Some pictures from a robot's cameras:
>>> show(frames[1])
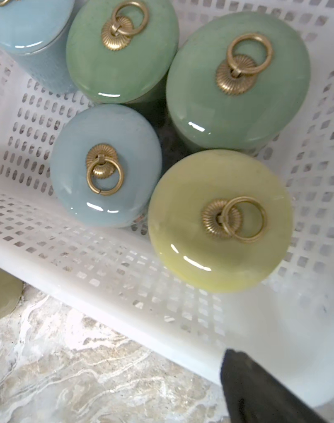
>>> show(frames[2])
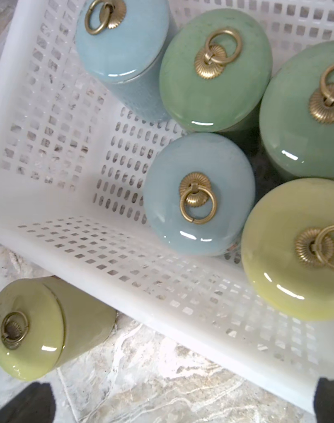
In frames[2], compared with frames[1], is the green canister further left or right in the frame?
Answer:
Right
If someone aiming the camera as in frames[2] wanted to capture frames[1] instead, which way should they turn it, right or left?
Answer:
Right
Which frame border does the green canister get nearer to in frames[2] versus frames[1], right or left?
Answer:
Right
